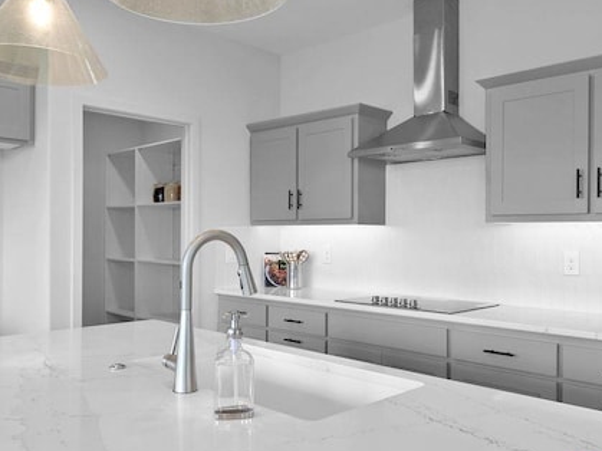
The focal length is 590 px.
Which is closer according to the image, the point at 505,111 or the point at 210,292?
the point at 505,111

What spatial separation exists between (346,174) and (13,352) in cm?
238

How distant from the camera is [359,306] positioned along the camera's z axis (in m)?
3.35

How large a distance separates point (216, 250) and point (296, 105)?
1.33m

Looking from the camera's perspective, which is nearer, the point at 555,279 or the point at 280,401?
the point at 280,401

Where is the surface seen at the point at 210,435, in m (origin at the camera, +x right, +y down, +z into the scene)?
(-0.18, 0.41, 1.18)

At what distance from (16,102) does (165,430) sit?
2896 millimetres

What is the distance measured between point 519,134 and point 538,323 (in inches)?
38.6

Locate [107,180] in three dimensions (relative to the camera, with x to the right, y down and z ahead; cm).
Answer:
(-174, -41, 534)

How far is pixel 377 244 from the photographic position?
4.07m

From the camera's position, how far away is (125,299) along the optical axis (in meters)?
5.34

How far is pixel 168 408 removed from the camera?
1360 mm

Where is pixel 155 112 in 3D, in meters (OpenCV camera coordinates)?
(-0.95, -0.74, 3.87)

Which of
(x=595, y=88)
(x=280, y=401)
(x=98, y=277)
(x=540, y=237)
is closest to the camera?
(x=280, y=401)

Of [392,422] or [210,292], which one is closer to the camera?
[392,422]

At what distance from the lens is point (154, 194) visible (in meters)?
4.87

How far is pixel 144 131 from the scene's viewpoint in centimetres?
587

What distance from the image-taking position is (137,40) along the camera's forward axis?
3.78 meters

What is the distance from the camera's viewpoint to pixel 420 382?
5.04 feet

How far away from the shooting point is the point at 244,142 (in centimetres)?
449

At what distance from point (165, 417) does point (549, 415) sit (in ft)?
2.69

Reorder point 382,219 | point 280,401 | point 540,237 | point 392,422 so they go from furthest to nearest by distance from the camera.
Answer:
point 382,219
point 540,237
point 280,401
point 392,422

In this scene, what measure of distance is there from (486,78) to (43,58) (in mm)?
2442
